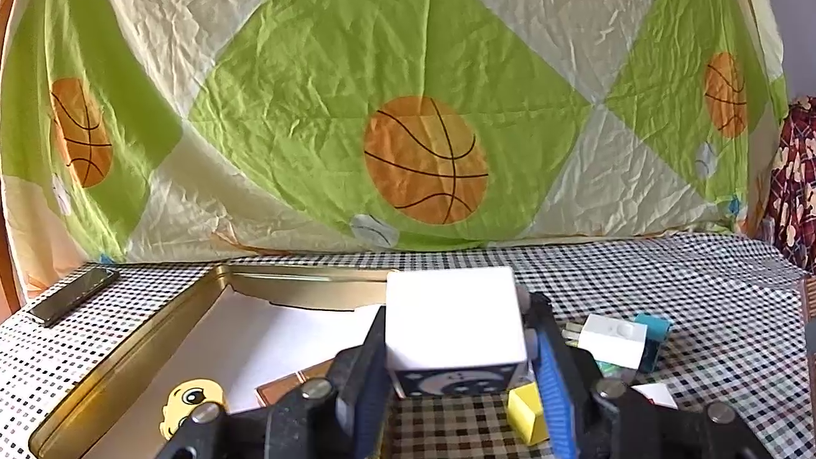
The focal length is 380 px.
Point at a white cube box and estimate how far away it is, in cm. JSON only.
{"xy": [454, 338], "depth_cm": 9.8}
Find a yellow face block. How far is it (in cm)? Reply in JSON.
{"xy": [195, 391], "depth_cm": 16.9}
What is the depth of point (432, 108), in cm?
44.1
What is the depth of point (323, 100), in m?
0.406
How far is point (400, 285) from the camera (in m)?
0.109
